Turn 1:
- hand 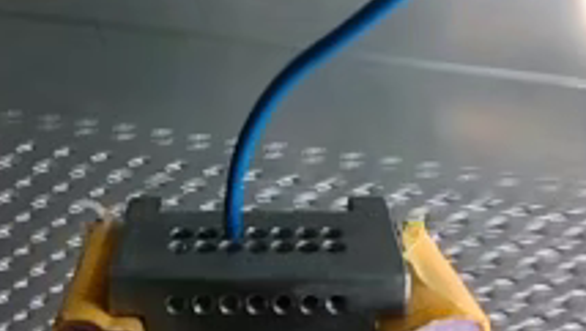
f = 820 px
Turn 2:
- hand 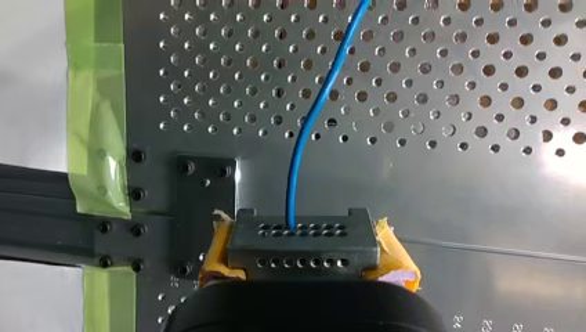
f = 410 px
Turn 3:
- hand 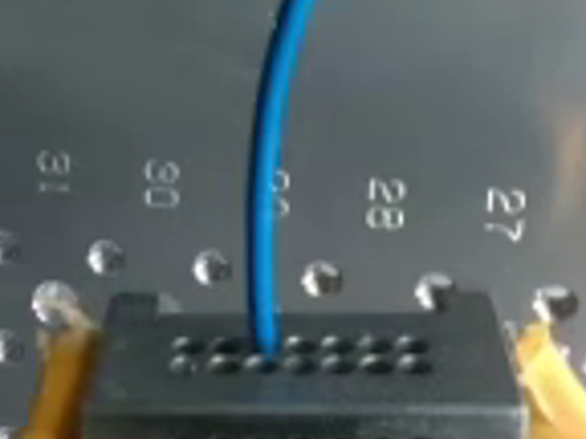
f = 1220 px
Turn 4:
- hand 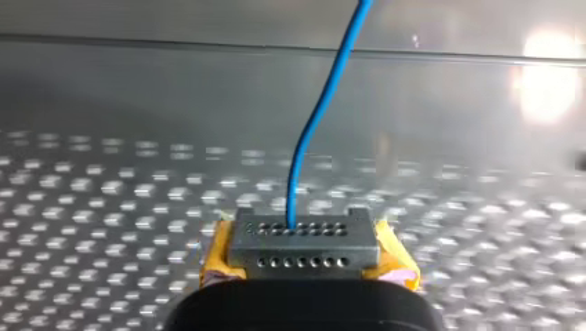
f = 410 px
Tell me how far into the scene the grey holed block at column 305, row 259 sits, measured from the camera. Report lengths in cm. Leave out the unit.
10.9
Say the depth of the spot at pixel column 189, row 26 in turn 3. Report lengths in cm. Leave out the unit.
20.5
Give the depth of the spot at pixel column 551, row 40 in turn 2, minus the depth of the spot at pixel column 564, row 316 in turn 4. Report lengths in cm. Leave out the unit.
4.4
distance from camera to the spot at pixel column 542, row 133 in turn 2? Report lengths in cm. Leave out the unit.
27.3
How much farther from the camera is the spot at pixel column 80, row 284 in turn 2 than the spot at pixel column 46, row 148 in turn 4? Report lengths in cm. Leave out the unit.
11.9
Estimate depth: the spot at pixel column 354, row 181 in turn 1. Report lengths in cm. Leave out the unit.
43.4
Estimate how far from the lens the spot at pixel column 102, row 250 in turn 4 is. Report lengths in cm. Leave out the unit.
25.4
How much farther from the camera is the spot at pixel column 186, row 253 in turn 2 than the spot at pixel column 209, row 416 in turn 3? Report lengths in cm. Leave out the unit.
22.5
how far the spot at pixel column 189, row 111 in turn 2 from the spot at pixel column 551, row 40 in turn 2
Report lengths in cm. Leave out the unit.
25.0
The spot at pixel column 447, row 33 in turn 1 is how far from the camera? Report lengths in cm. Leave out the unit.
41.1
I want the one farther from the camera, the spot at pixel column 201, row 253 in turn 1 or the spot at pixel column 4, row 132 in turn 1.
spot at pixel column 4, row 132 in turn 1
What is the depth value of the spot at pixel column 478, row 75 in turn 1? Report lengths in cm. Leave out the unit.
41.7
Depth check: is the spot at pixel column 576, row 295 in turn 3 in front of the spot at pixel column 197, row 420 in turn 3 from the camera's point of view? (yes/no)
No.
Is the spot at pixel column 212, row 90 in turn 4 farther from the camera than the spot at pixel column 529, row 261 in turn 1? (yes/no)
No.
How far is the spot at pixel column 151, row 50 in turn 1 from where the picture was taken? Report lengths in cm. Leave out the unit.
41.4
